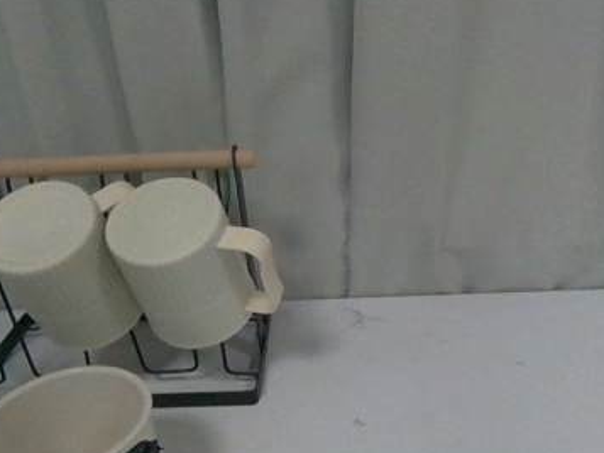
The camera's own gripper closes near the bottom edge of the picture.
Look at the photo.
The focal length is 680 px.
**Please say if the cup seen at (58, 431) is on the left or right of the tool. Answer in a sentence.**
To grasp the cup seen at (58, 431), the jaws have to slide left.

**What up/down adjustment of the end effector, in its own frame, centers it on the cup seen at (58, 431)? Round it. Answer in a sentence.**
In the end effector's frame, the vertical correction needed to align with the cup seen at (58, 431) is 8 in down.

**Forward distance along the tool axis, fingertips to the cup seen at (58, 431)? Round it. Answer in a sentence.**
The forward distance from the fingertips along the gripper's axis to the cup seen at (58, 431) is 10 in.

